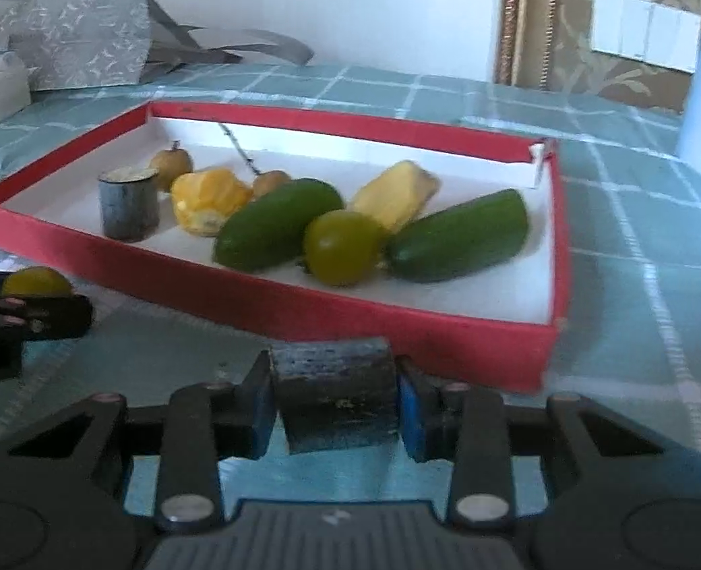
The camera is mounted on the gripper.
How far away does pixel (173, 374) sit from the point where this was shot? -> Around 19.1 cm.
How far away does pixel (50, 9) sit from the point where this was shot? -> Around 48.0 cm.
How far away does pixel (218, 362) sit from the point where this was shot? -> Around 19.7 cm.
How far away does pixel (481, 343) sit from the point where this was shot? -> Around 17.4 cm.
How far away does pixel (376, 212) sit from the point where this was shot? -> Around 24.3 cm.
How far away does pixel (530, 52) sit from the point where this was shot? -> Around 60.0 cm.
